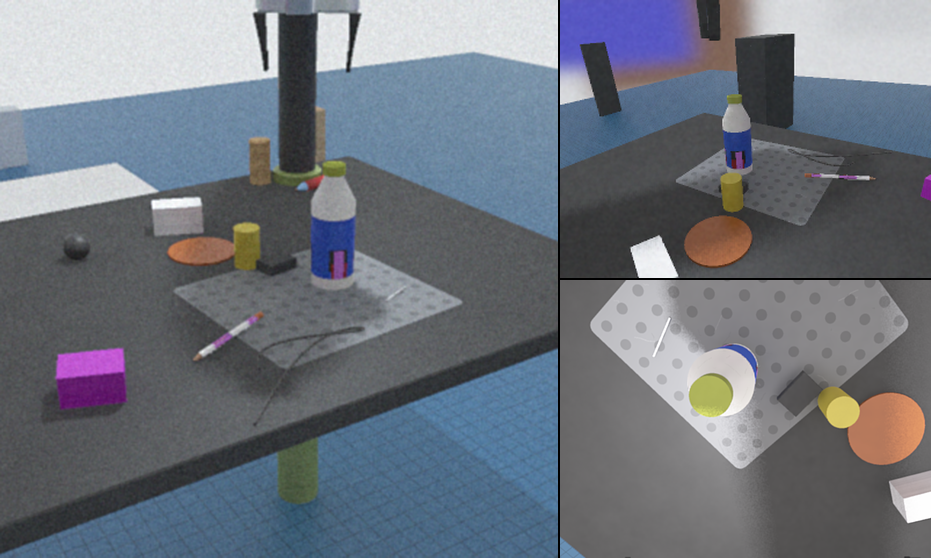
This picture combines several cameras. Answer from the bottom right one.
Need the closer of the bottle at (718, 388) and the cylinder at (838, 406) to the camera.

The bottle

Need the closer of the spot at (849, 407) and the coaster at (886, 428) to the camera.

The spot at (849, 407)

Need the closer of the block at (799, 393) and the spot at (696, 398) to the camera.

The spot at (696, 398)

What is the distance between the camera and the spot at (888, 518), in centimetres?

Approx. 41.2cm

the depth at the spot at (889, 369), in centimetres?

Approx. 34.8cm

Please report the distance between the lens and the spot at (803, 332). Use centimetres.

Approx. 34.3cm

